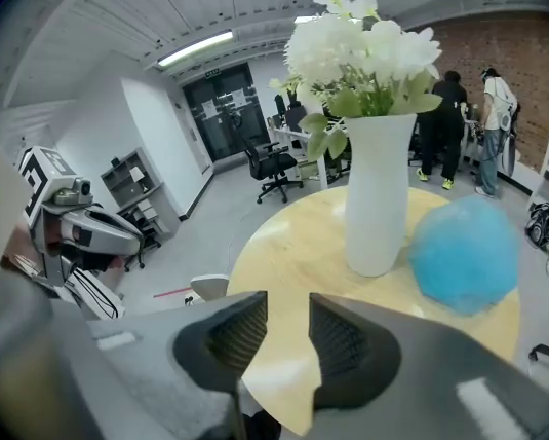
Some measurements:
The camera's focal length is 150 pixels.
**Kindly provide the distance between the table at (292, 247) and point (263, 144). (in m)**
4.236

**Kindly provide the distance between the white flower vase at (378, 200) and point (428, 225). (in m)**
0.139

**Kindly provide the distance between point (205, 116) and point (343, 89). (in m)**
4.529

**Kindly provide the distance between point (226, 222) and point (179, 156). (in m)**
1.706

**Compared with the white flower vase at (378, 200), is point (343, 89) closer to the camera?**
yes

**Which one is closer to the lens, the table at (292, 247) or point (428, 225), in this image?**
point (428, 225)

